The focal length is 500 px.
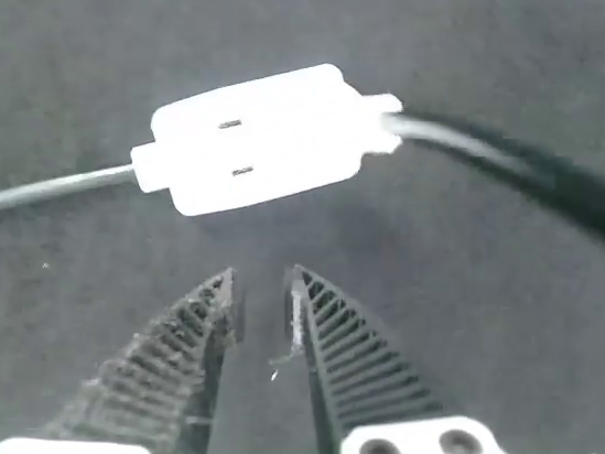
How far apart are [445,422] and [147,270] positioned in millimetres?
95

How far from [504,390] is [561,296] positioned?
37 mm

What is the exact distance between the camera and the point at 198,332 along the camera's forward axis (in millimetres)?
107

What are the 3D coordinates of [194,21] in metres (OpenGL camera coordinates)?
(-0.030, 0.057, -0.137)

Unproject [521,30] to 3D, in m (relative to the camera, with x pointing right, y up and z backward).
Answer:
(0.067, 0.060, -0.153)

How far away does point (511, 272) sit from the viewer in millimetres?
162

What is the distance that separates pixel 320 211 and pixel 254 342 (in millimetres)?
45

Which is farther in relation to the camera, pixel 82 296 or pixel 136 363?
pixel 82 296

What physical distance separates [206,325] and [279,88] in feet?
0.19

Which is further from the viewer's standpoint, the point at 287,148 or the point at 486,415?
the point at 486,415

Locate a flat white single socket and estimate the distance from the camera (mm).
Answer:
[259,140], 118 mm

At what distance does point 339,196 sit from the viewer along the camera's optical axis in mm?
149

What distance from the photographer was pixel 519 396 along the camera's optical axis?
169mm

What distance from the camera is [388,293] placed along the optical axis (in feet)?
0.51

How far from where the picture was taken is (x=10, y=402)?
143mm

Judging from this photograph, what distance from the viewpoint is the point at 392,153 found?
150mm

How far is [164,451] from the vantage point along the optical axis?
3.07 inches
